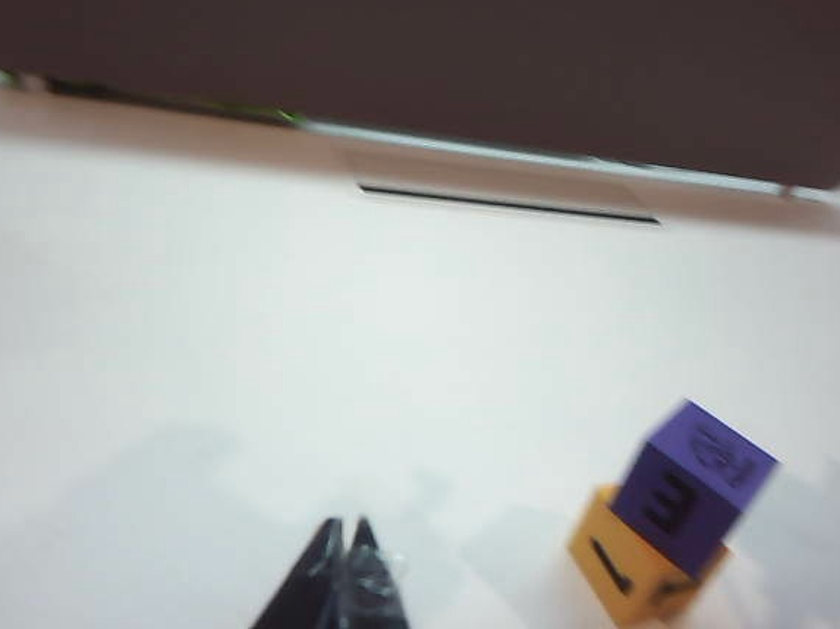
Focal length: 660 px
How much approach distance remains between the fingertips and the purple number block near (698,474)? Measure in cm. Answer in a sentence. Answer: Measured along the approach axis, the fingertips are short of the purple number block near (698,474) by 16.4 cm.
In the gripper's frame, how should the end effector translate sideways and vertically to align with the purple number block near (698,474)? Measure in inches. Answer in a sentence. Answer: The in-plane displacement from the gripper axis to the purple number block near (698,474) amounts to 5.5 in right and 5.9 in down.
